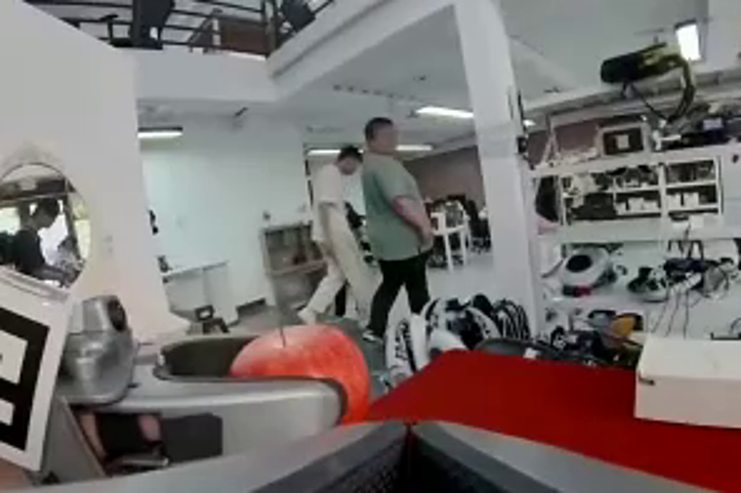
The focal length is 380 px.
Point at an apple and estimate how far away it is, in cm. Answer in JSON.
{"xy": [304, 359], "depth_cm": 18.8}
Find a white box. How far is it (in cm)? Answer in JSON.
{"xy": [724, 381], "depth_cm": 39.5}
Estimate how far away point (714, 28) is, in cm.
272.8
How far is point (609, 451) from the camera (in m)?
0.43
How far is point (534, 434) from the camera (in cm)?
50.5
